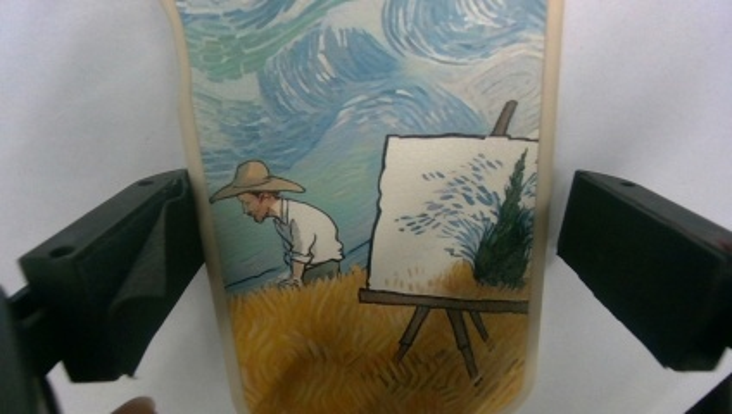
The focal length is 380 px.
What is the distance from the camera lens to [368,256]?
3.41 inches

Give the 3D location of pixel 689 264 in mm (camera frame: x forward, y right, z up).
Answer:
(65, 57, -10)

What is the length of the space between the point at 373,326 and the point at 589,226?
5.5 cm

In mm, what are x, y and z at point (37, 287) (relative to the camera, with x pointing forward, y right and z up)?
(57, -50, -12)

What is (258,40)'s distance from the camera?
0.253 ft

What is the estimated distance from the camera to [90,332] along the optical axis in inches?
2.36

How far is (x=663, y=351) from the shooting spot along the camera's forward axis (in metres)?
0.070

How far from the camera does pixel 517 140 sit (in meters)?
0.084

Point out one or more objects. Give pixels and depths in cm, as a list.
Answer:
- case (372, 173): 8.3 cm

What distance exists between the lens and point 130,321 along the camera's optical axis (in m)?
0.066

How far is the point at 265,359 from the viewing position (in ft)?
0.304

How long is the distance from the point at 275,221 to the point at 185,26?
45 millimetres

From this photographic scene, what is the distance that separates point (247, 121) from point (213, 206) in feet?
0.069

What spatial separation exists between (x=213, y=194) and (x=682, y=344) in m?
0.097

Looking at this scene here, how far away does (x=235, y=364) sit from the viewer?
94mm
